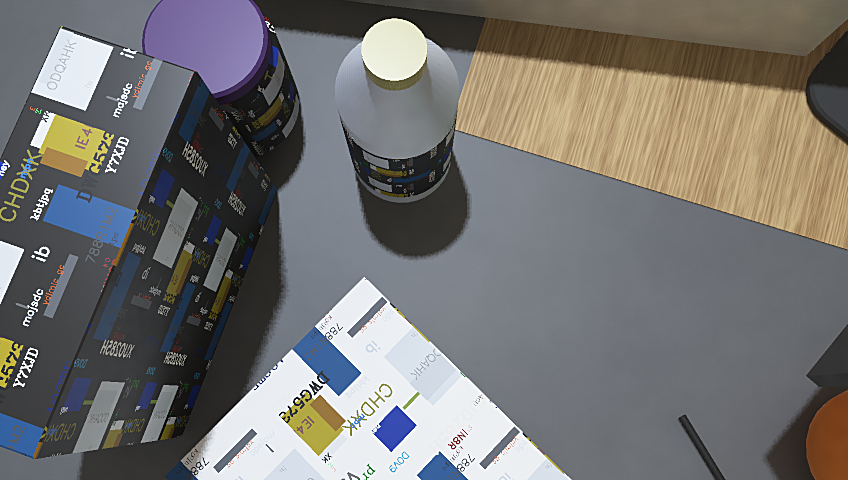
1. How far does the point at column 18, row 269 lie from the point of view of this shot, in millimetres? Reply in plain English.
The depth is 336 millimeters.
2. How far does the bottle located at column 398, row 111 lie from the point of view of this shot, in millimetres? Reply in plain English.
The depth is 417 millimeters.
3. How far does the jar located at column 230, row 63 lie from the point of view of this shot, in millimetres? Reply in plain English.
The depth is 454 millimeters.
4. How far does the box located at column 117, row 248 lie from the point of view of this shot, in millimetres? Reply in plain English.
The depth is 338 millimeters.
5. How far does the point at column 698, row 13 lie from the point of view of this shot, in millimetres? Reply in plain English.
The depth is 532 millimeters.
